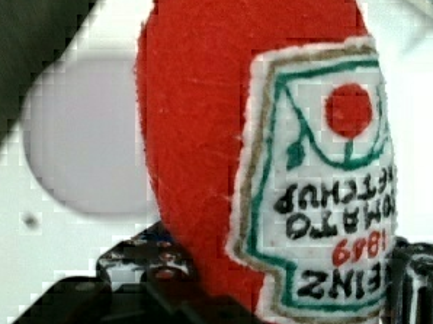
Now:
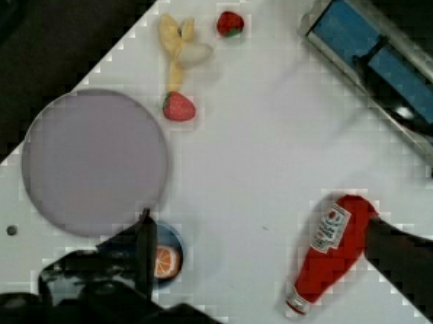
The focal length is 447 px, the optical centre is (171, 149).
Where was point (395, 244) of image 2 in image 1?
on the gripper
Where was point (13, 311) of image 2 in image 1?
on the gripper
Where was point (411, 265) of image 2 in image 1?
on the gripper
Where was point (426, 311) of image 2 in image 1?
on the gripper
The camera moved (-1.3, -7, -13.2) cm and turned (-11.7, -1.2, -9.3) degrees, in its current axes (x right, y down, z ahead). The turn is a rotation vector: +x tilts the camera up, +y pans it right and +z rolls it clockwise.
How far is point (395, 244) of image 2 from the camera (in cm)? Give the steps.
Match in image 1: it moves with the camera, so can't triangulate
Depth ~ 14.9 cm
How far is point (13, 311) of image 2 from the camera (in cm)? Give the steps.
Match in image 1: it moves with the camera, so can't triangulate
Depth ~ 9.3 cm
